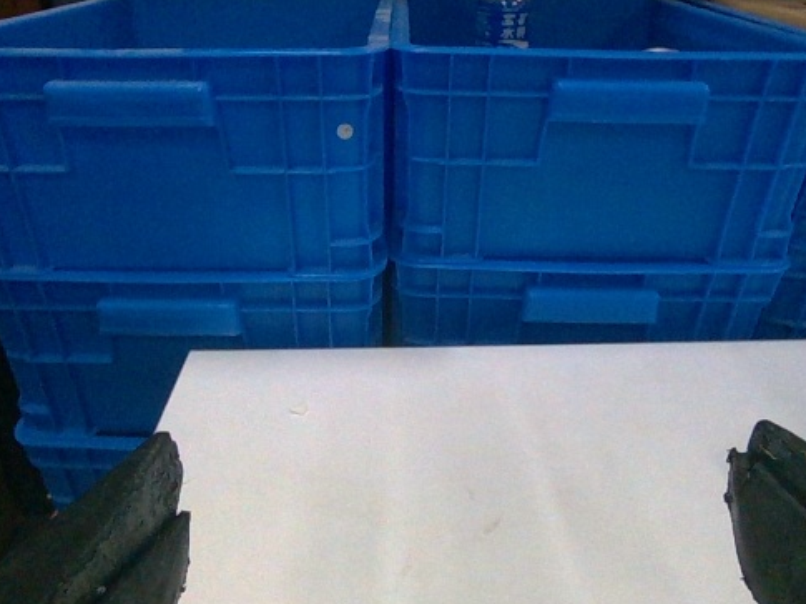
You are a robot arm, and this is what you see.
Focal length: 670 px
Fingertips to the blue box @ (446, 303), what's the distance in millimeters? Format: JSON Answer: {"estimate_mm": 435}
left/right distance from the fingertips to the crate @ (128, 132)
Use millimeters. Format: JSON Count right as positive. Answer: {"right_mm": -181}
